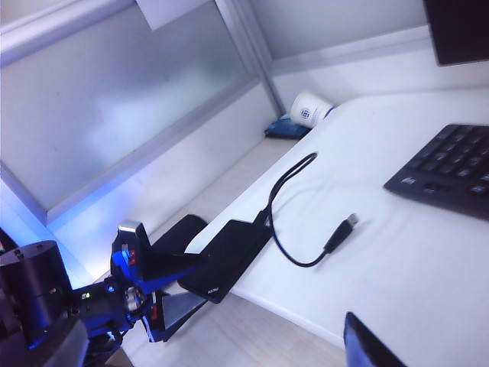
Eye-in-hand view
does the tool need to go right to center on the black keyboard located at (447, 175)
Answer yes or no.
yes

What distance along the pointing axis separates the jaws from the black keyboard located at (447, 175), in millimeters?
Around 268 millimeters to go.

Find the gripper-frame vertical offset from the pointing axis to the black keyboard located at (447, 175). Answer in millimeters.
It's 109 millimeters down in the gripper's frame.

